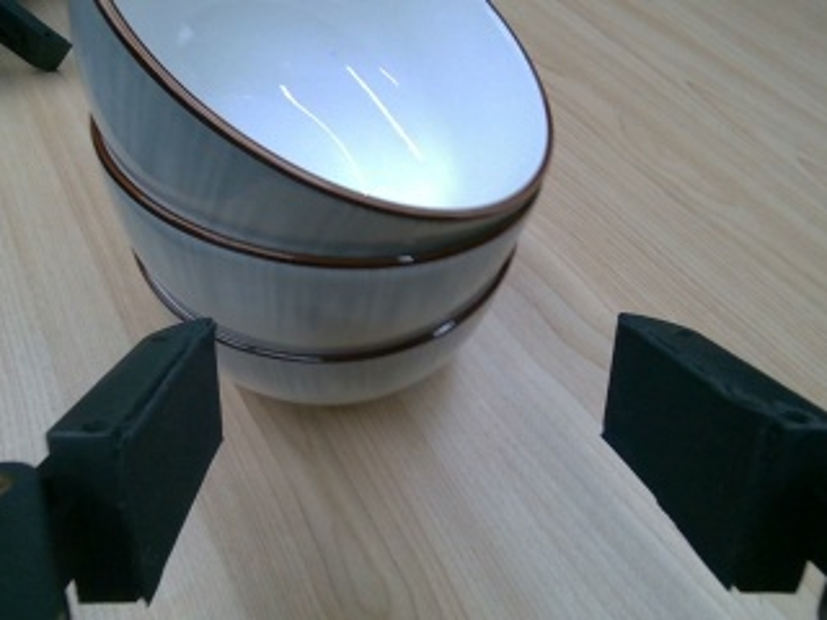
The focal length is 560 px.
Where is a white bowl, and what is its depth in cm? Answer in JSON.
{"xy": [298, 303], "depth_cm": 12.1}
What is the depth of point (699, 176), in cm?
27.7
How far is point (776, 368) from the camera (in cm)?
21.6
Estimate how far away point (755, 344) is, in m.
0.222
